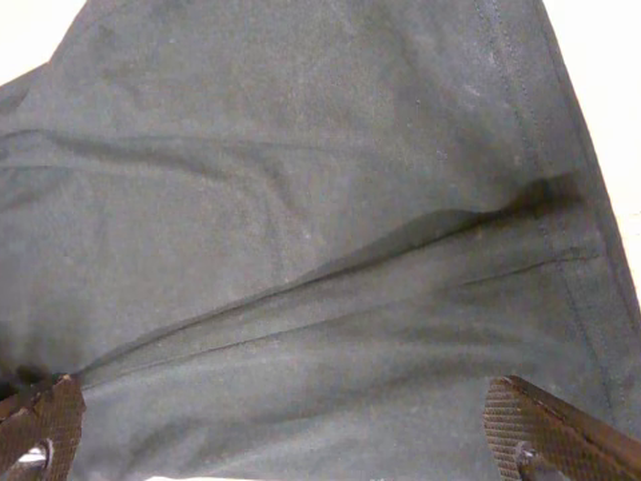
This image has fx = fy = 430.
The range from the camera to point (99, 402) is 336 mm.
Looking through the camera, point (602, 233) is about 196 mm away.
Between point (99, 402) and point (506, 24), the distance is 371 mm.
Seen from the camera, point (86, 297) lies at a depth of 311 mm.
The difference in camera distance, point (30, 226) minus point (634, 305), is 113 mm.
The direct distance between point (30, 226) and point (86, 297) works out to 71 mm.
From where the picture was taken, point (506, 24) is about 187 mm away.
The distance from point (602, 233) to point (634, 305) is 35 mm.
